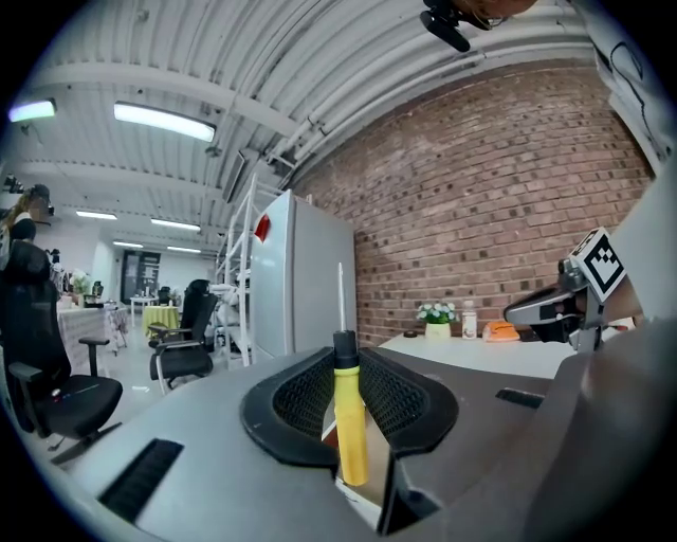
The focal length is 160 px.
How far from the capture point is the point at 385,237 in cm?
104.1

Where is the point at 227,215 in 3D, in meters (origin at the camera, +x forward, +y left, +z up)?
(3.128, 2.682, 1.263)

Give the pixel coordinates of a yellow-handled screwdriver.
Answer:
(349, 429)

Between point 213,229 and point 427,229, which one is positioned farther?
point 213,229

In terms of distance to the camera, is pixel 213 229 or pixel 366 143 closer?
pixel 366 143

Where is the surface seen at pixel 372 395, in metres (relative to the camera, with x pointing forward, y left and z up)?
(0.083, -0.018, -0.077)

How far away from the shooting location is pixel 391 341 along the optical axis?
2.469 feet

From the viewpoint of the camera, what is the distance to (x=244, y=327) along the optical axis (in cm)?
97.5

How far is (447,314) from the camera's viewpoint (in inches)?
26.67

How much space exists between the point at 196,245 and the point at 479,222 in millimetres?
5307

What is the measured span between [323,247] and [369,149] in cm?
100.6

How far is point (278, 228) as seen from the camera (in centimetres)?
76.7

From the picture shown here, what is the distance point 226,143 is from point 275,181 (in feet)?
2.85

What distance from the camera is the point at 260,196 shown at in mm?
1300

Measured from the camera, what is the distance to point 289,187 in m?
2.15

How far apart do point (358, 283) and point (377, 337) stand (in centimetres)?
40.3

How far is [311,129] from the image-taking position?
1330 mm

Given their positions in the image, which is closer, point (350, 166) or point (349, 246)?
point (349, 246)
